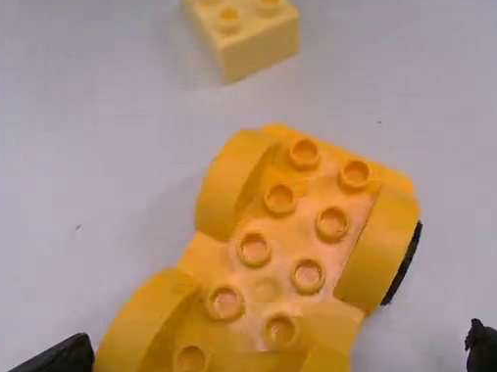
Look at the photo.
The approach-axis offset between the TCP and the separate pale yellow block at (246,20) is 8.3 cm.
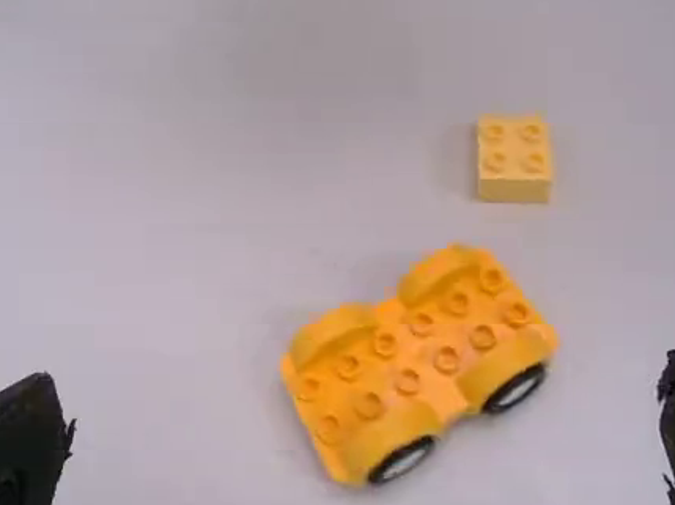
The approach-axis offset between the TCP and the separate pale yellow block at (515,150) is 18.4 cm.
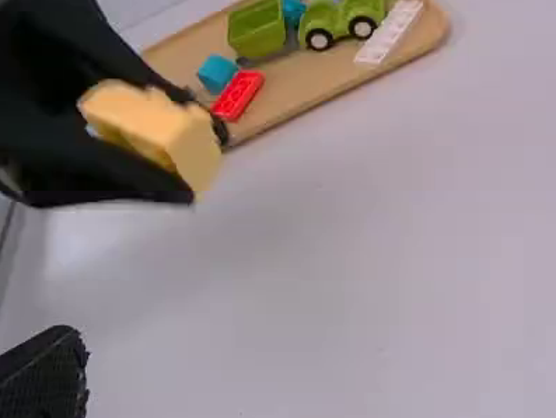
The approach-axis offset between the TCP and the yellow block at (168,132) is 8.5 cm.
